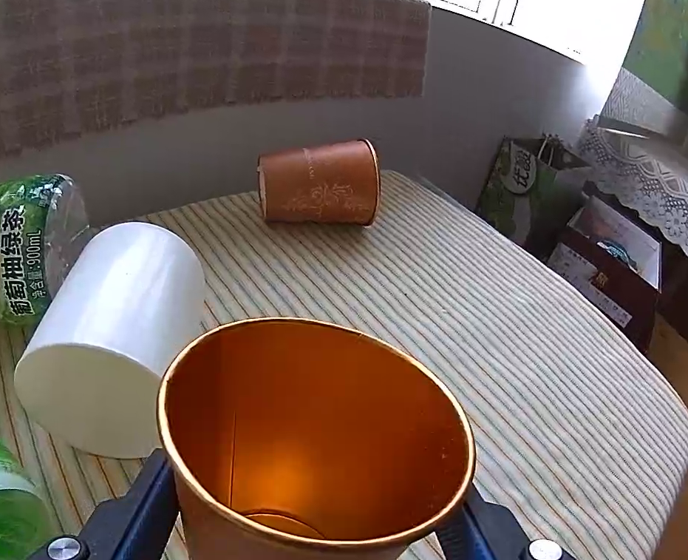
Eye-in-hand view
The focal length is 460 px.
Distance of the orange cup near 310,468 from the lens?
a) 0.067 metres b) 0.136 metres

b

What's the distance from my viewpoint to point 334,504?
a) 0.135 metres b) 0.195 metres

a

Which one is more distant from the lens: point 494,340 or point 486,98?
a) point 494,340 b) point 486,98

b

